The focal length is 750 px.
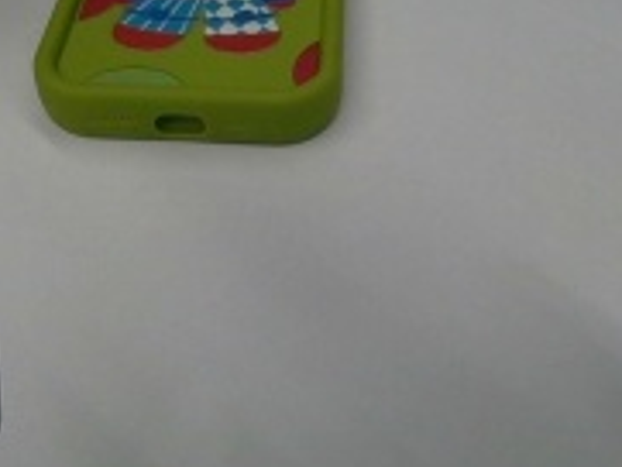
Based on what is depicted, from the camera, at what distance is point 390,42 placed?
0.674 feet

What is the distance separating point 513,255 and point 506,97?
4.9 cm

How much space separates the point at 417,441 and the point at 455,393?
13mm

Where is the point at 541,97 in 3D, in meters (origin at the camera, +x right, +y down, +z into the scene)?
(0.059, -0.035, 0.193)

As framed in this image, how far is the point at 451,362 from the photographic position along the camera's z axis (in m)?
0.149

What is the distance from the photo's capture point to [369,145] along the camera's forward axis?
183mm

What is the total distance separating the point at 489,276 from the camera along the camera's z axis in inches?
6.34

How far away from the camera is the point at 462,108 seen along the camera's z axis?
7.50 inches

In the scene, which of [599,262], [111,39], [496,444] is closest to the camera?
[496,444]

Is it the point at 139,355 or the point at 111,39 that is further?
the point at 111,39

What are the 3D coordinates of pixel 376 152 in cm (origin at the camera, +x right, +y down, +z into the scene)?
(1.6, -2.0, 18.2)

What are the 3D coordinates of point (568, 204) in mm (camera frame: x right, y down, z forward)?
(59, -7, 172)

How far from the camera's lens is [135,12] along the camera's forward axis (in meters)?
0.195

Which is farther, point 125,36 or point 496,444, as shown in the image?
point 125,36

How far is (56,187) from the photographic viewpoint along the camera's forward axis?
175 mm

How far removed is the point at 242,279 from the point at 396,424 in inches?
1.75

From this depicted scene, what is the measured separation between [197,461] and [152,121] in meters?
0.082

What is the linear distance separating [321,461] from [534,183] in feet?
0.272

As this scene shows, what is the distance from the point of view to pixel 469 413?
14.3 centimetres

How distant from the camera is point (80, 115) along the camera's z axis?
17.9 centimetres

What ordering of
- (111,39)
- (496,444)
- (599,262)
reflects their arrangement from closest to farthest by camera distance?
(496,444) → (599,262) → (111,39)

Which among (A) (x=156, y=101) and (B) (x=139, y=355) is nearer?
(B) (x=139, y=355)

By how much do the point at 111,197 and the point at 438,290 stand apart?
77mm
